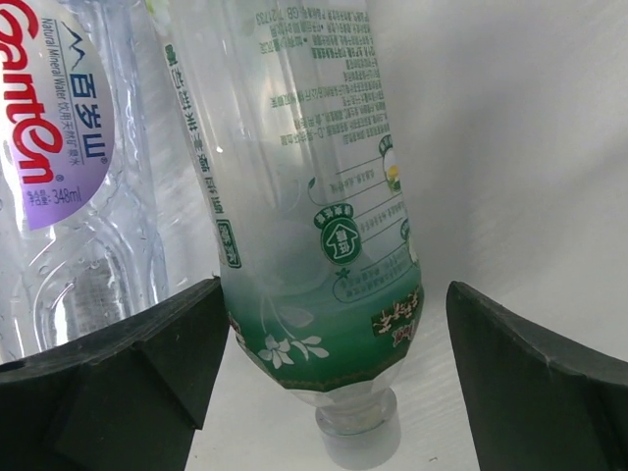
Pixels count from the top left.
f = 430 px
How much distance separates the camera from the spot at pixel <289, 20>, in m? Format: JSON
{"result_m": 0.10}
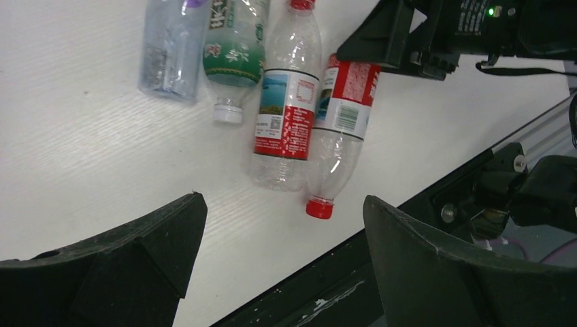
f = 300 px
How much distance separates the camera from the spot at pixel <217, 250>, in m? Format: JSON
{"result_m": 0.36}
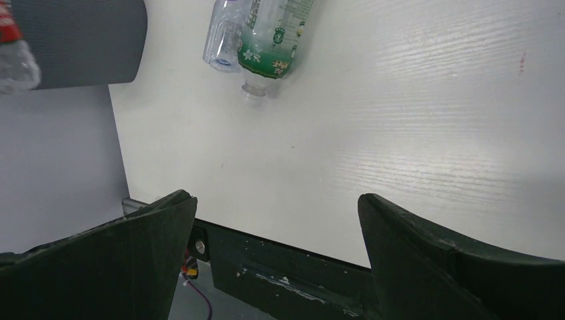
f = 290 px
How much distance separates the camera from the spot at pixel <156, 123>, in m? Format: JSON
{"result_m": 0.60}
